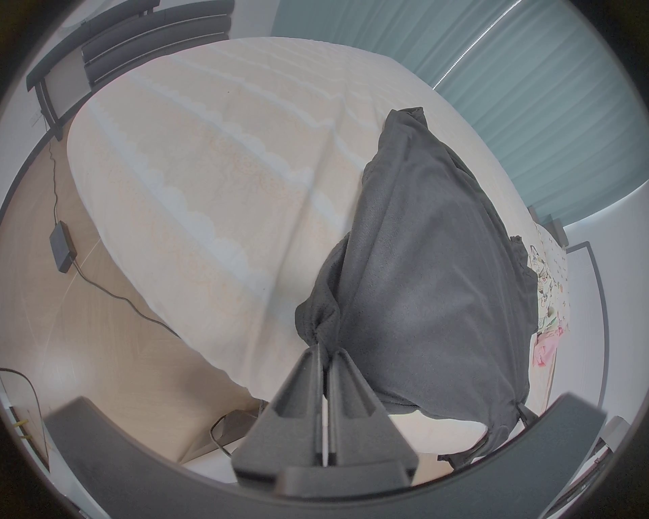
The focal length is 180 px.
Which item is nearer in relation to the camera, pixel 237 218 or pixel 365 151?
pixel 237 218

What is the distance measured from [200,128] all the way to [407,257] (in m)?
0.213

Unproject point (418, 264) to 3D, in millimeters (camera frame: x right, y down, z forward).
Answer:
(84, 5, 146)

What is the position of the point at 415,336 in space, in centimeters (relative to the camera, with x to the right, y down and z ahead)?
(7.7, 6.4, 13.1)

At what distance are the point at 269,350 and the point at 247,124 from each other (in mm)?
182

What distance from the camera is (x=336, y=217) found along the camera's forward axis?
0.432 ft

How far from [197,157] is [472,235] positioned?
1.031 ft

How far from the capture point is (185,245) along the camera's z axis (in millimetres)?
89

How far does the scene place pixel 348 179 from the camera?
5.80 inches

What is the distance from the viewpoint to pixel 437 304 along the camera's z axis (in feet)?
0.470

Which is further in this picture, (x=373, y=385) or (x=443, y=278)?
(x=443, y=278)

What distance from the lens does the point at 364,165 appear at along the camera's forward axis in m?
0.162

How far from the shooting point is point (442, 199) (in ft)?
0.607

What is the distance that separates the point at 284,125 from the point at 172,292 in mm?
165

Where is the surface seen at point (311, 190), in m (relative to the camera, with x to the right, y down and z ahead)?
(-0.010, -0.054, 0.130)

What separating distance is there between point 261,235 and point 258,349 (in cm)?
7.0

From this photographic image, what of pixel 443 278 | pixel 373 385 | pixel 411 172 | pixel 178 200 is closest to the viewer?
pixel 178 200

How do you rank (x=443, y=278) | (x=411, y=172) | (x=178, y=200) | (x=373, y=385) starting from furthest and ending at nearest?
(x=411, y=172), (x=443, y=278), (x=373, y=385), (x=178, y=200)

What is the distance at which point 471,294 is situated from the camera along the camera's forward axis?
0.165 m

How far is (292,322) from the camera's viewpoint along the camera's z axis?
0.332ft

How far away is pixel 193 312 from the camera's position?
0.272 feet

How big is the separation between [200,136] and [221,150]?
1.14 inches

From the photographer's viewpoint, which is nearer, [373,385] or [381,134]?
[373,385]
